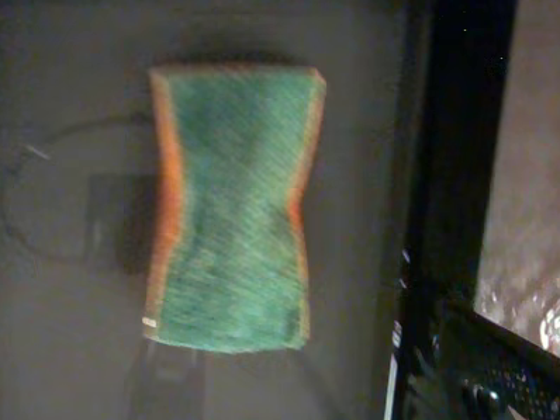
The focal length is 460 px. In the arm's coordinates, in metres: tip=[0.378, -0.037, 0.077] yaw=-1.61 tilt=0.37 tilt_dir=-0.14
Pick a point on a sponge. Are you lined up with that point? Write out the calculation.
Sponge: at (231, 222)
Spot straight below the gripper: (206, 258)
Offset right in the picture ≈ 0.008 m
Offset up in the picture ≈ 0.012 m
Picture right, in the arm's axes = (cos(yaw), sin(yaw)) = (cos(-1.61), sin(-1.61)) = (-0.039, -0.999)
Picture up, in the arm's axes = (-sin(yaw), cos(yaw)) = (0.999, -0.039)
Move = offset right · picture right + offset up · picture up = 0.008 · (-0.039, -0.999) + 0.012 · (0.999, -0.039) = (0.012, -0.008) m
Goal = tip + move = (0.378, -0.037) + (0.012, -0.008) = (0.390, -0.045) m
Length of the move = √(0.012² + (-0.008)²) = 0.014 m
Lined up (within 0.02 m)? 0.014 < 0.02, so yes
